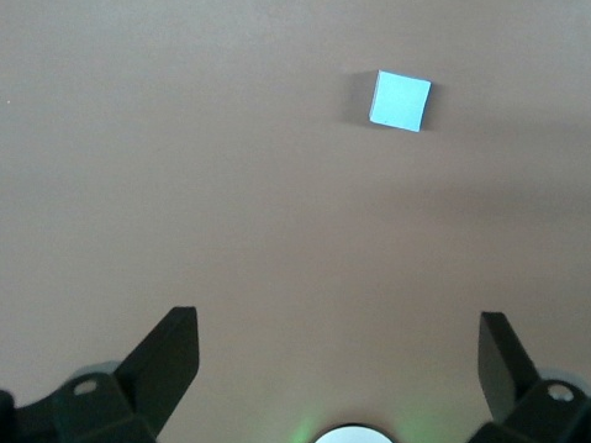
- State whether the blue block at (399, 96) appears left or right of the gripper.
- Right, no doubt.
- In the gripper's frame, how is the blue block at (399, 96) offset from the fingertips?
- Go 4.4 cm right, 9.9 cm up and 40.2 cm forward.
